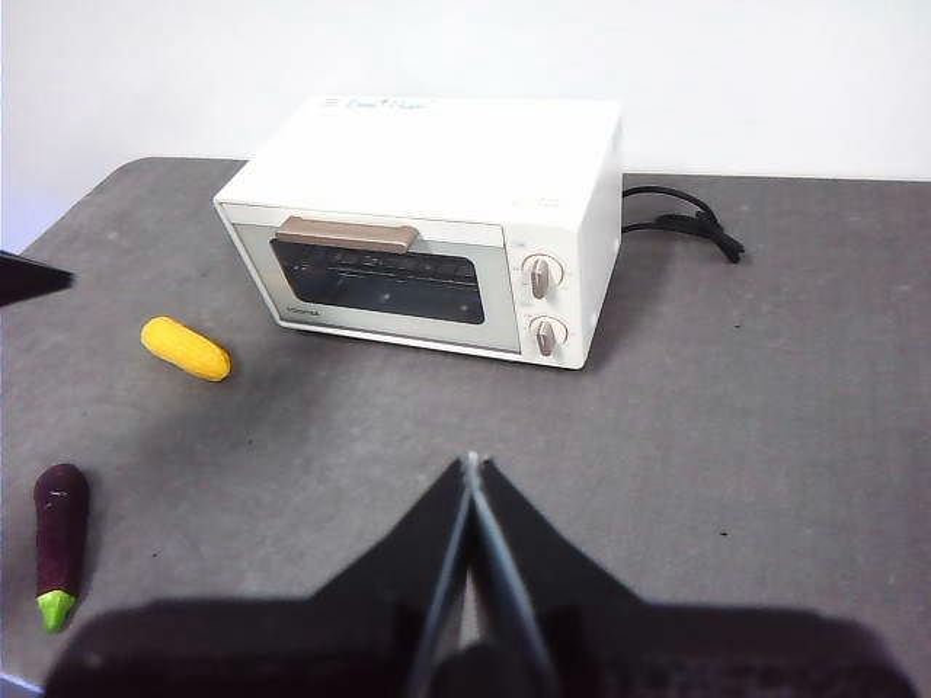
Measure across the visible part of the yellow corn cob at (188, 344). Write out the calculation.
True span ≈ 4.2 cm
Edge pixels: (177, 366), (195, 332)
Span in the image = √((195 − 177)² + (366 − 332)²) = 38 px
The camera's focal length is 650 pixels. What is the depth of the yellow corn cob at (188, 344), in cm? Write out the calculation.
Distance from the camera = focal length × true span ÷ span in the image = 650 × 4.2 ÷ 38 = 71.8 cm
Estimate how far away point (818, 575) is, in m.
0.51
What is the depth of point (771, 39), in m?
0.75
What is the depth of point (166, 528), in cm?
61.9
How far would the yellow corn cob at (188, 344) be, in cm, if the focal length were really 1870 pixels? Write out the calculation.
Distance from the camera = focal length × true span ÷ span in the image = 1870 × 4.2 ÷ 38 = 206.7 cm
